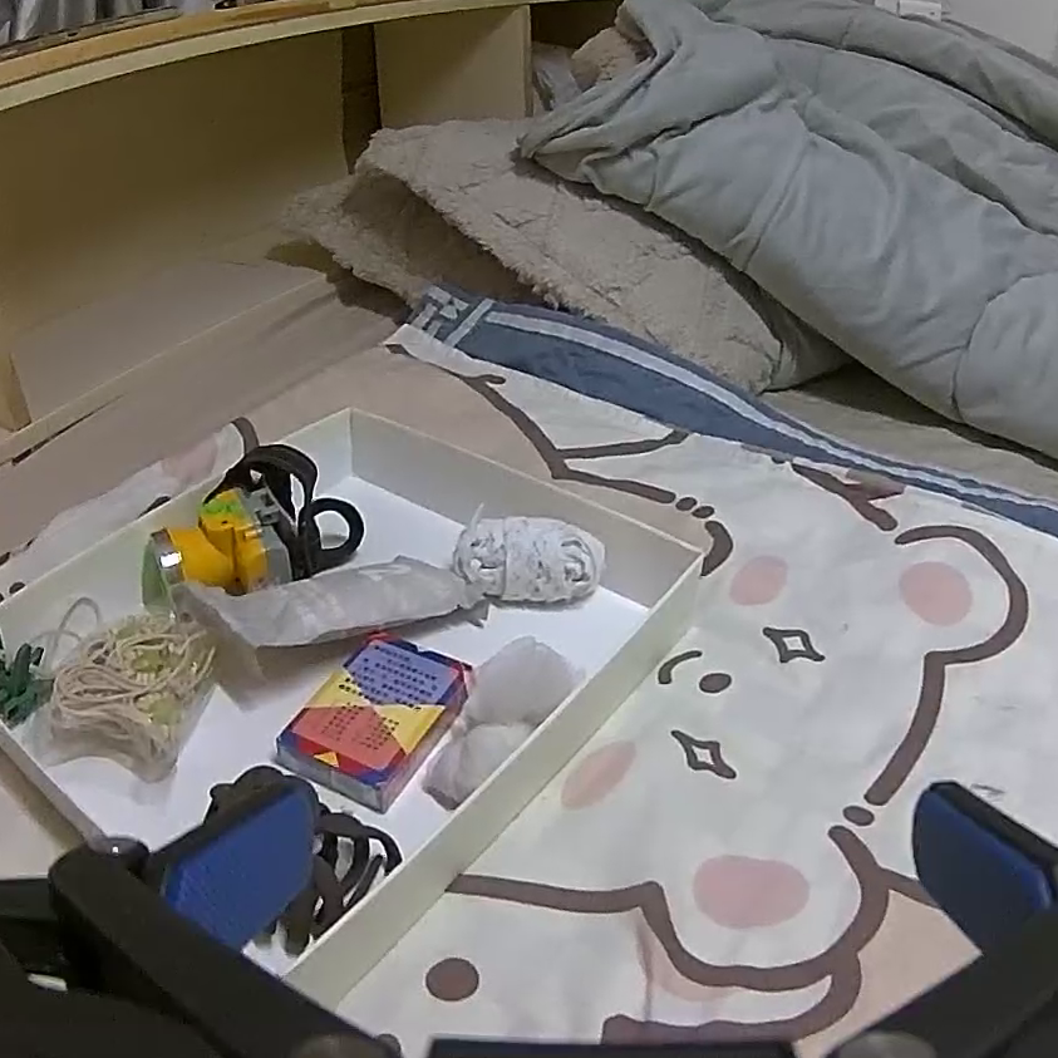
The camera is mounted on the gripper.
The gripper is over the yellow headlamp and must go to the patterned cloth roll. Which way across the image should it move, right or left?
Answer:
Right.
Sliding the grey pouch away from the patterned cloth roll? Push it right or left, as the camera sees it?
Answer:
Left.
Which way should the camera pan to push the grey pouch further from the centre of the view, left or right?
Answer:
Right.
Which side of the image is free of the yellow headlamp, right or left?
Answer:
Right.
